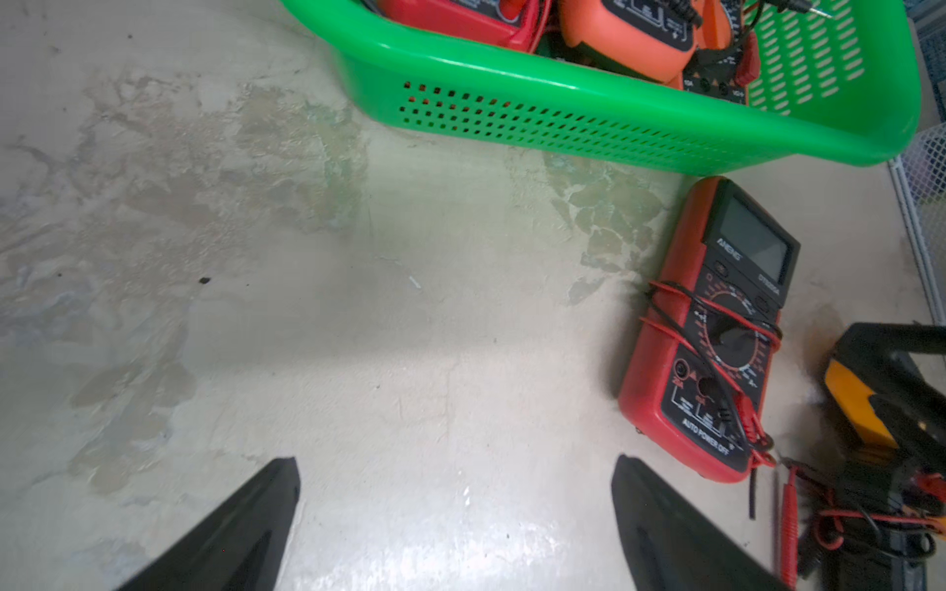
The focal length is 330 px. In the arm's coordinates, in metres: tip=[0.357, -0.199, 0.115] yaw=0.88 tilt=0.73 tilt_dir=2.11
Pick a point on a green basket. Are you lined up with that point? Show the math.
Green basket: at (835, 91)
Where the gripper would land if lowered vertically: (409, 421)
Gap right in the picture: about 0.268 m
Gap up in the picture: about 0.195 m
Picture right, in the arm's axes = (cos(yaw), sin(yaw)) = (cos(0.88), sin(0.88)) = (0.637, 0.771)
Picture up, in the arm's axes = (-sin(yaw), cos(yaw)) = (-0.771, 0.637)
Move = gap right * picture right + gap up * picture up = 0.268 * (0.637, 0.771) + 0.195 * (-0.771, 0.637) = (0.020, 0.331) m
Target = tip + move = (0.357, -0.199) + (0.020, 0.331) = (0.377, 0.132) m
Length of the move = sqrt(0.020^2 + 0.331^2) = 0.332 m
Lined up (within 0.02 m)? 0.332 >= 0.02, so no
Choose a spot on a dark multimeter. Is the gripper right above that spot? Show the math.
Dark multimeter: at (734, 253)
Where the gripper would land if lowered vertically: (409, 421)
Gap right in the picture: about 0.217 m
Gap up in the picture: about 0.099 m
Picture right, in the arm's axes = (cos(yaw), sin(yaw)) = (cos(0.88), sin(0.88)) = (0.637, 0.771)
Picture up, in the arm's axes = (-sin(yaw), cos(yaw)) = (-0.771, 0.637)
Move = gap right * picture right + gap up * picture up = 0.217 * (0.637, 0.771) + 0.099 * (-0.771, 0.637) = (0.062, 0.230) m
Target = tip + move = (0.357, -0.199) + (0.062, 0.230) = (0.419, 0.031) m
Length of the move = sqrt(0.062^2 + 0.230^2) = 0.238 m
Lined up (within 0.02 m)? 0.238 >= 0.02, so no
